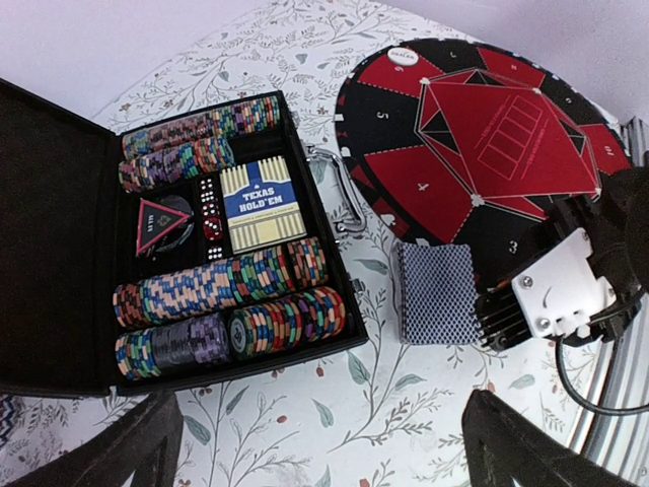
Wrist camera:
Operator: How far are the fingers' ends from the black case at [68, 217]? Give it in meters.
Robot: About 0.301 m
